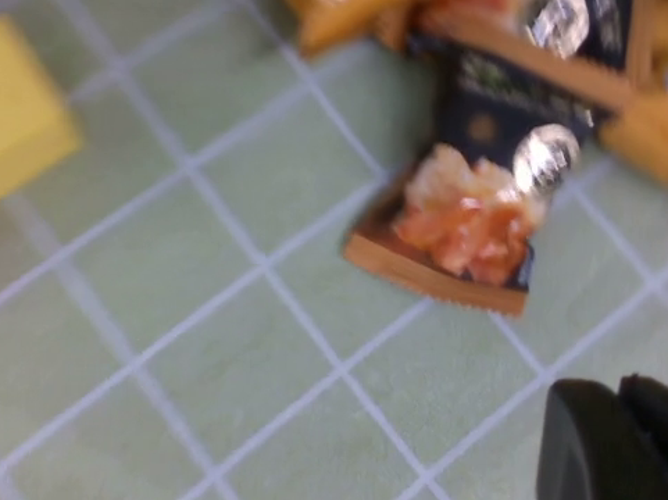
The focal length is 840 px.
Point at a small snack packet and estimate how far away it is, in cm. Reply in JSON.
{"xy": [446, 234], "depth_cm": 26.4}
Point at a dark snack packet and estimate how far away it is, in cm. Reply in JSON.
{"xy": [567, 18], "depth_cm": 26.7}
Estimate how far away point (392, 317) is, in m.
0.270
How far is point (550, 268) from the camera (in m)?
0.278
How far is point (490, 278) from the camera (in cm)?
26.7
